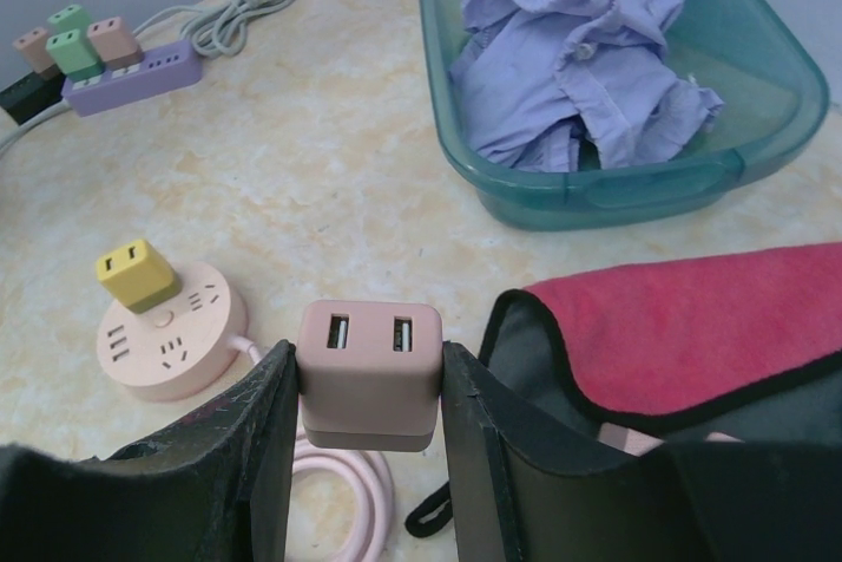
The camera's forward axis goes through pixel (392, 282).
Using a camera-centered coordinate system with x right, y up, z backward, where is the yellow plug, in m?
(-0.182, 0.005, -0.362)
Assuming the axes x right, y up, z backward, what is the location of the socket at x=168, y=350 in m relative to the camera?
(-0.161, -0.049, -0.365)
